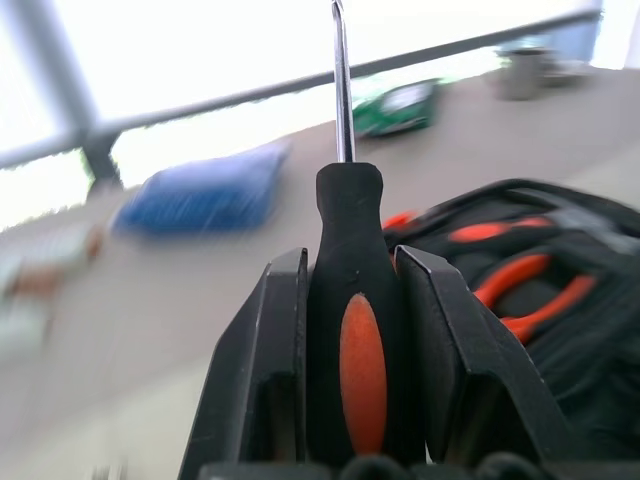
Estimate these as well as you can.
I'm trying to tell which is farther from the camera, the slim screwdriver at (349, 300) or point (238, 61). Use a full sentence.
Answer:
In terms of distance to the camera, between the slim screwdriver at (349, 300) and point (238, 61) the larger belongs to point (238, 61).
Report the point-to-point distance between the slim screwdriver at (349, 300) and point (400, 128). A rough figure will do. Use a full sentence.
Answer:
The slim screwdriver at (349, 300) and point (400, 128) sit about 49 cm from each other.
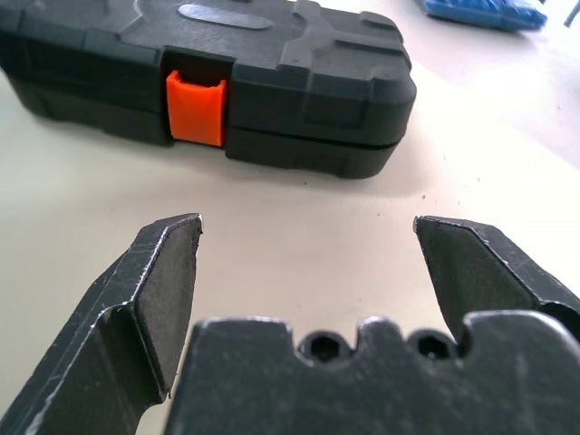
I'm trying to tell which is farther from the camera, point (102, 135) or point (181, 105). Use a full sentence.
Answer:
In terms of distance to the camera, between point (102, 135) and point (181, 105) the larger belongs to point (102, 135).
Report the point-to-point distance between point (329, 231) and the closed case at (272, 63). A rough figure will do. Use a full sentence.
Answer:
Point (329, 231) and the closed case at (272, 63) sit about 9 cm from each other.
